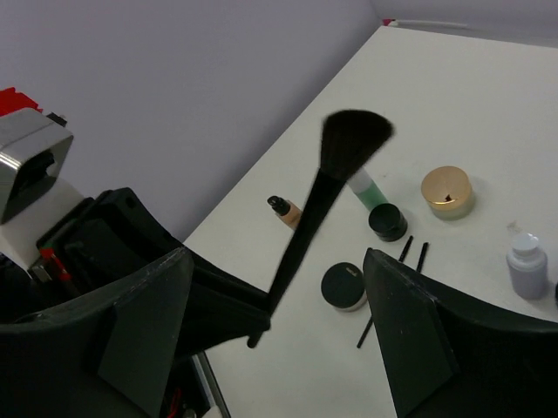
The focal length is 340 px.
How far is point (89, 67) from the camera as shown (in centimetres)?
55.3

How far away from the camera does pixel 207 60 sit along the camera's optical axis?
63.5cm

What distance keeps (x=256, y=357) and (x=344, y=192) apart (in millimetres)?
290

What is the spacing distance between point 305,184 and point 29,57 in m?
0.479

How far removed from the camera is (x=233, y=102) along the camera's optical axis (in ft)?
2.290

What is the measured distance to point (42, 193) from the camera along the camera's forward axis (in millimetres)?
176

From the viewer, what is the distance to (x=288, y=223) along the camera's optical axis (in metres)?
0.533

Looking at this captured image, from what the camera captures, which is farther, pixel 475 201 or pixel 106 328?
pixel 475 201

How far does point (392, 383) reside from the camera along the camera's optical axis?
0.109 metres

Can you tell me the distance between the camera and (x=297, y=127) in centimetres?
72.8

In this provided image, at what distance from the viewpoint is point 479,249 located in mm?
403

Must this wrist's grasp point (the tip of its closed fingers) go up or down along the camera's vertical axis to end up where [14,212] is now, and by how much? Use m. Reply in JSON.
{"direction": "up", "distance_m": 0.018}

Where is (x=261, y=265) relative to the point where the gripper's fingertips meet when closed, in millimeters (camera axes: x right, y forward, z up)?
(-26, 445, -78)

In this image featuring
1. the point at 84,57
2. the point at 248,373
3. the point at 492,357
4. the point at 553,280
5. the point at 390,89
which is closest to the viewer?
the point at 492,357

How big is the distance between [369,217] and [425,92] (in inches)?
10.12

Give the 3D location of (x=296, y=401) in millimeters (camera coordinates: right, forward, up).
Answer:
(26, 440, -251)

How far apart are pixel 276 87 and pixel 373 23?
0.892ft

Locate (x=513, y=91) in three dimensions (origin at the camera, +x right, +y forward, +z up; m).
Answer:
(0.336, 0.481, 0.165)

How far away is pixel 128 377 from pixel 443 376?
0.250 ft

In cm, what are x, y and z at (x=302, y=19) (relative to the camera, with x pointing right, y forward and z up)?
(5.2, 68.3, 37.7)

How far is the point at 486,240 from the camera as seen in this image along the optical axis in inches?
15.90

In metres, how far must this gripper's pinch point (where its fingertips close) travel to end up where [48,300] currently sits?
0.118

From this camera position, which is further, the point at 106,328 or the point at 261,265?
the point at 261,265

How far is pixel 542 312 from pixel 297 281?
30.3cm

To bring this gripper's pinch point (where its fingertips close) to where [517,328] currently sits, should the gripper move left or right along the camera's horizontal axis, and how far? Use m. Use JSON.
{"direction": "right", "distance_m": 0.042}

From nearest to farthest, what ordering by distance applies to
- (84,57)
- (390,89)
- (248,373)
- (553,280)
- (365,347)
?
(553,280) < (365,347) < (248,373) < (84,57) < (390,89)

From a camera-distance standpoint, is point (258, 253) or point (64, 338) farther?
point (258, 253)
